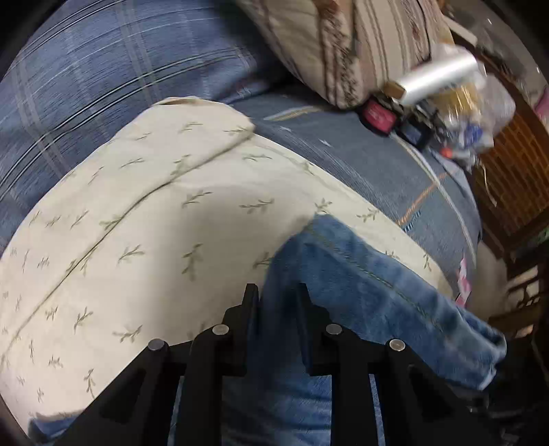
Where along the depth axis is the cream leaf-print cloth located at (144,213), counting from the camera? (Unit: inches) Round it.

6

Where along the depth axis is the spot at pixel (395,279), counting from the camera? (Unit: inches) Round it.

5

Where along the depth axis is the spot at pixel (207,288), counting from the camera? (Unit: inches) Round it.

5

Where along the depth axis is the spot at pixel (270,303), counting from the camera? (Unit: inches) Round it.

4

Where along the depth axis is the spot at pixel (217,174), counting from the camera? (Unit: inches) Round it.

7

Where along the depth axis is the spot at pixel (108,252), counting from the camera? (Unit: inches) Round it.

5

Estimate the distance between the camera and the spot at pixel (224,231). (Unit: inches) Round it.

6

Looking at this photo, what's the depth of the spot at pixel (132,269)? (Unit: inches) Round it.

5

